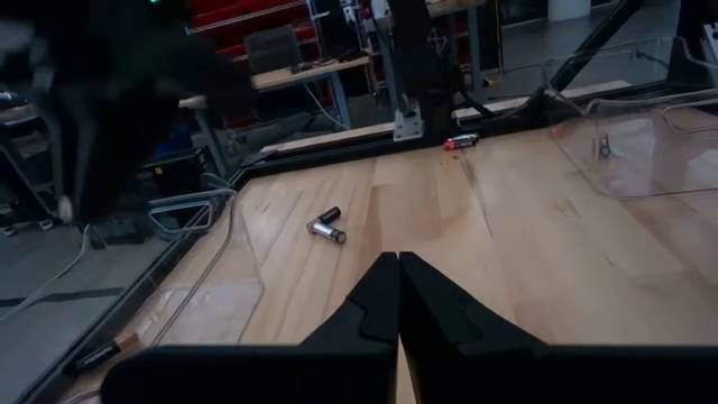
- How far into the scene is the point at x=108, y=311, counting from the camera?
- ~38.4cm
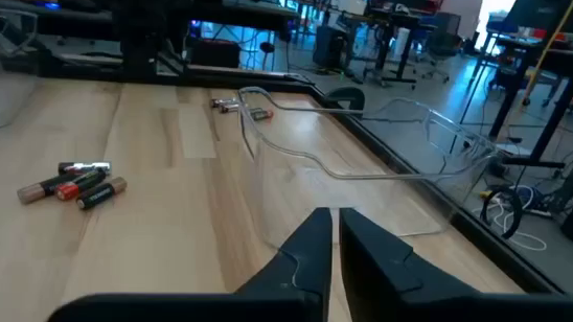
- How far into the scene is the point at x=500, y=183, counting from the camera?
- ~256.4cm
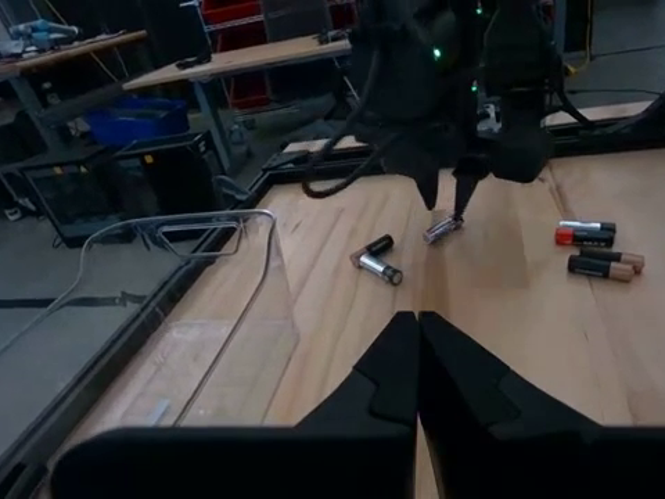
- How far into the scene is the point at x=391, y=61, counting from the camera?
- ~29.1cm
